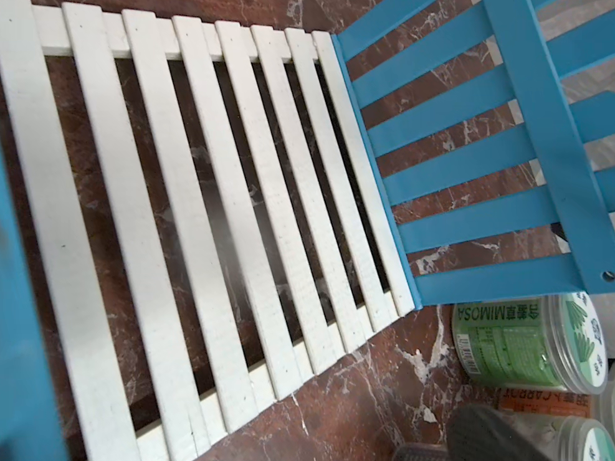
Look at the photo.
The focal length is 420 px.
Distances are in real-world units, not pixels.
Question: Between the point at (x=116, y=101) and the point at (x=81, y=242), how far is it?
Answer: That's roughly 2.7 in.

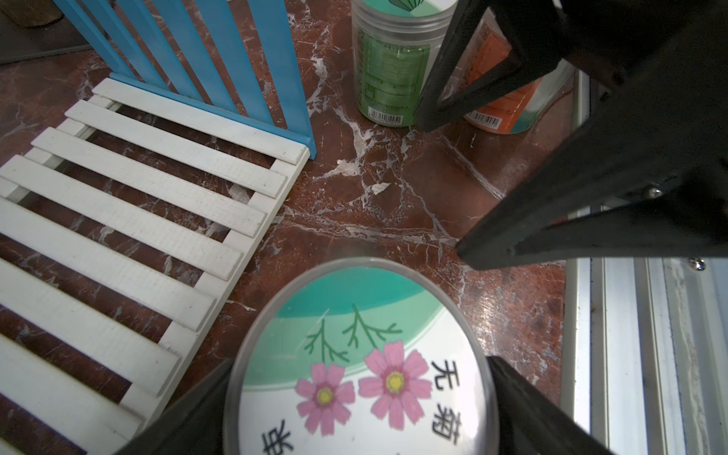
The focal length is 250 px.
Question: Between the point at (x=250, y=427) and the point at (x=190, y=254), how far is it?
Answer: That's roughly 5.2 in.

